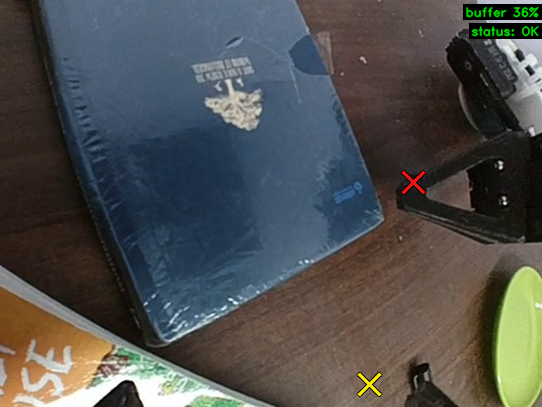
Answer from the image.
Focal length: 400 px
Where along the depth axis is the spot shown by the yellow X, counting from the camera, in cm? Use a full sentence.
The spot shown by the yellow X has a depth from the camera of 23.0 cm.

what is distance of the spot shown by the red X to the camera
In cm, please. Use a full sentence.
The distance between the camera and the spot shown by the red X comes out to 22.1 cm.

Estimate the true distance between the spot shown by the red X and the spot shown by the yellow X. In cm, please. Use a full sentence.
The actual distance between the spot shown by the red X and the spot shown by the yellow X is close to 12.8 cm.

